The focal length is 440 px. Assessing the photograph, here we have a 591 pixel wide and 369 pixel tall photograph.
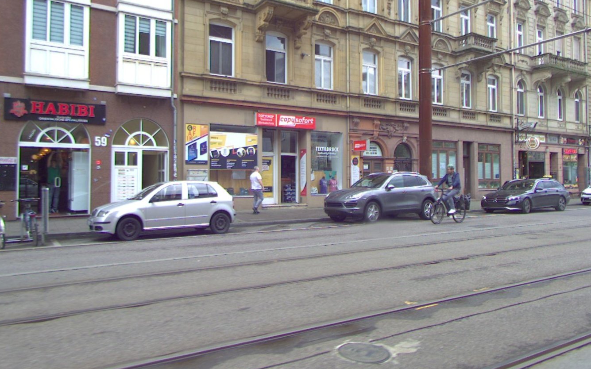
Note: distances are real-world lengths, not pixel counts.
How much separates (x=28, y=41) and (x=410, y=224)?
42.1ft

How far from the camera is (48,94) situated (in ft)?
44.7

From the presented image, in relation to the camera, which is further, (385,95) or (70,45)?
(385,95)

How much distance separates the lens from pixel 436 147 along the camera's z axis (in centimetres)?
2454

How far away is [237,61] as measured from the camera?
17470 mm

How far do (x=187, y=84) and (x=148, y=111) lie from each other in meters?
1.85

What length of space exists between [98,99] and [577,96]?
33.5 meters

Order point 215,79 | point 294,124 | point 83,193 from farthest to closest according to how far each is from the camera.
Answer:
point 294,124, point 215,79, point 83,193

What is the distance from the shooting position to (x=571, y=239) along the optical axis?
978 centimetres

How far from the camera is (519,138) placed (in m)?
29.0

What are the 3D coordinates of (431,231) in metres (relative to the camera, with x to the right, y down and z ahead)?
(3.21, 1.06, 10.63)

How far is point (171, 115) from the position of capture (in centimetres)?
1591

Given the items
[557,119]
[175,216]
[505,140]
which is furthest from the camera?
[557,119]

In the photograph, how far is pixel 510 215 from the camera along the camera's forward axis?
1599 centimetres

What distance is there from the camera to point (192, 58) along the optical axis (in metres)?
16.4

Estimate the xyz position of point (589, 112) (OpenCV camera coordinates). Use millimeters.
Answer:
(22146, -5285, 34179)

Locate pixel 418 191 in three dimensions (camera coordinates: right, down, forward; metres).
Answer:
(4.47, 0.24, 16.31)

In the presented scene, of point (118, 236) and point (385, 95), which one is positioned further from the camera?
point (385, 95)

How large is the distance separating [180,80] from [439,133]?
49.1 feet

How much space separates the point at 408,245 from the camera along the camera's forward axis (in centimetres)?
871

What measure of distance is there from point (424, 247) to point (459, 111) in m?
19.1

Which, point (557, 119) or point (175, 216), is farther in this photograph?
point (557, 119)

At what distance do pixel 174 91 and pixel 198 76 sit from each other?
1.12 meters
